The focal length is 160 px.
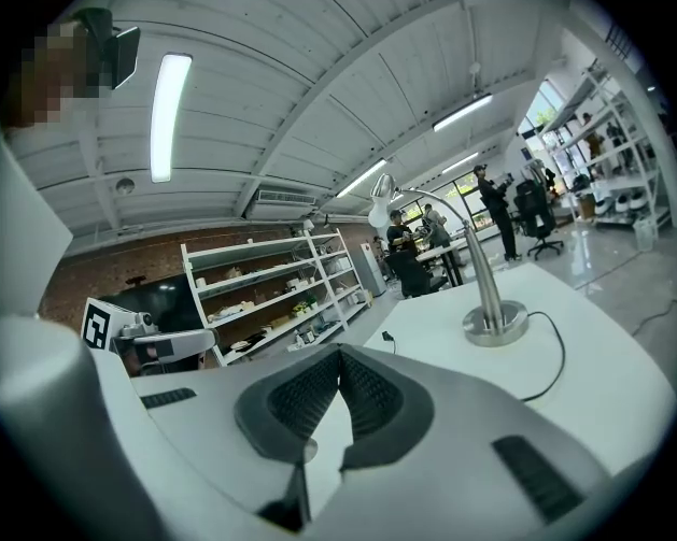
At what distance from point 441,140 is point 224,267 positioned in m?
5.05

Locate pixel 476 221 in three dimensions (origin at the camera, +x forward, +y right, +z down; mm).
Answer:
(4163, 4405, -1562)

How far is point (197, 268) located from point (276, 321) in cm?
144.0

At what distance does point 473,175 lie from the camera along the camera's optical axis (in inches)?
150.32

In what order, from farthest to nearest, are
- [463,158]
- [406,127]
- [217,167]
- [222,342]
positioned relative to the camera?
[463,158], [406,127], [222,342], [217,167]

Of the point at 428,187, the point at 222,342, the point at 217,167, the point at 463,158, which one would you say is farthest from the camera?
the point at 428,187

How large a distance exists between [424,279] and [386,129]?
2496mm

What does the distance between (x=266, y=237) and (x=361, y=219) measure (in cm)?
308.4

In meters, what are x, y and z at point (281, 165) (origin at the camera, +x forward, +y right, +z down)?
(2.222, -0.903, -1.662)

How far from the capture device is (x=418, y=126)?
2.13 metres

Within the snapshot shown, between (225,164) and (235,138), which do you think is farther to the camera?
(225,164)

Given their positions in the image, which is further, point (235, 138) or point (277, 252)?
point (277, 252)

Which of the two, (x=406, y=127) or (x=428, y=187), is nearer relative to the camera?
(x=406, y=127)

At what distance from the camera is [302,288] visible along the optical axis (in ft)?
8.41

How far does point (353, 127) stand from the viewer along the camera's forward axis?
1936 millimetres

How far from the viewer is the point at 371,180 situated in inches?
147.99

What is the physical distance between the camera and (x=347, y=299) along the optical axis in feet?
13.41

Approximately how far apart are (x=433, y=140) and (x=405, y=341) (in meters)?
4.15

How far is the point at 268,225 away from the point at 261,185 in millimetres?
895

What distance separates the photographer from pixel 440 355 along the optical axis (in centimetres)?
29.4

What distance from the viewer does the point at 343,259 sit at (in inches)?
140.71

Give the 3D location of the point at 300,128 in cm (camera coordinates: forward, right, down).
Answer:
(168.3, -49.3, -184.8)

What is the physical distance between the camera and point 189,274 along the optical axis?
1.45 metres
